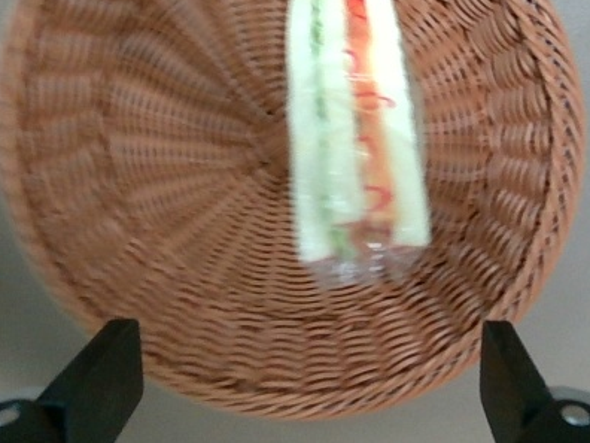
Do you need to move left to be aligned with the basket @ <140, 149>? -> yes
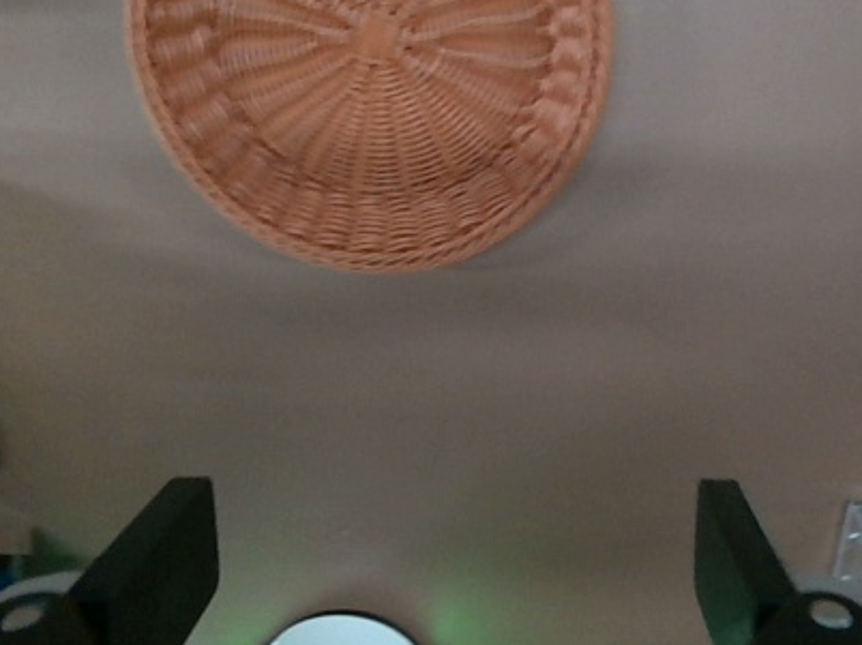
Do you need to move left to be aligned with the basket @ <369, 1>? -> yes
